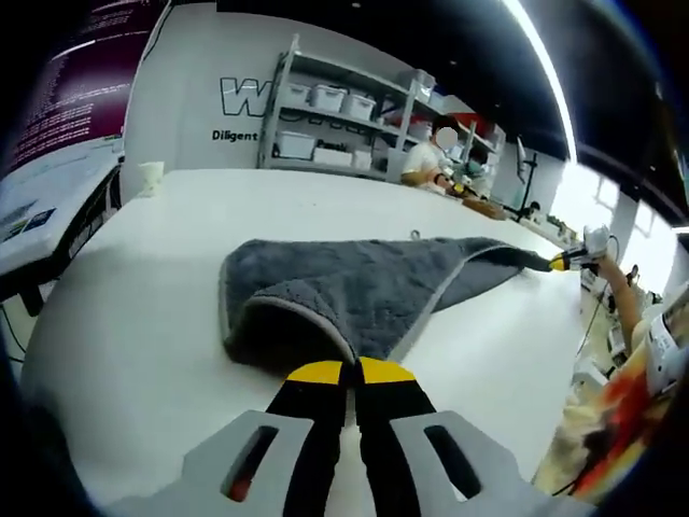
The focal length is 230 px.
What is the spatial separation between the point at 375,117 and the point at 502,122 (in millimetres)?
3491

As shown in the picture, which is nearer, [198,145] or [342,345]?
[342,345]

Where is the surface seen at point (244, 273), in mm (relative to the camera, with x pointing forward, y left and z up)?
(224, 110, -16)

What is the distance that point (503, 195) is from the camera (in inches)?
181.97

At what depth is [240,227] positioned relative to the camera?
0.342m

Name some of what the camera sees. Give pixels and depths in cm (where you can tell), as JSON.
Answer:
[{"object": "white paper cup", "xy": [151, 177]}, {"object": "dark grey towel", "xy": [355, 285], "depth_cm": 22.4}, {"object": "broad white counter", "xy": [140, 312]}]

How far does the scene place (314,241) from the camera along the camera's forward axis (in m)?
0.346

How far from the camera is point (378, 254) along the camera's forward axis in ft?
1.098

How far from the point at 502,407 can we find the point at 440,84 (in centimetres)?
467.5

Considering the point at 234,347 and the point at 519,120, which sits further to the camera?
the point at 519,120

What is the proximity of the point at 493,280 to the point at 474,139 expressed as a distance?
13.885ft

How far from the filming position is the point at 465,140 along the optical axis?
3.369 m

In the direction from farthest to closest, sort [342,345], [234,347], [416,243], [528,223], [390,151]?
1. [528,223]
2. [390,151]
3. [416,243]
4. [234,347]
5. [342,345]

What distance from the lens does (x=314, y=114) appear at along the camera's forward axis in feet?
7.767

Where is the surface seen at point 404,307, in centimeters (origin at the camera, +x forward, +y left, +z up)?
(21.6, -5.5, -4.8)

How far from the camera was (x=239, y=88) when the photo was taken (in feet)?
5.834

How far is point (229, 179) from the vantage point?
66.6 centimetres

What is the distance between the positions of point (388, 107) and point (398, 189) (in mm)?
2431
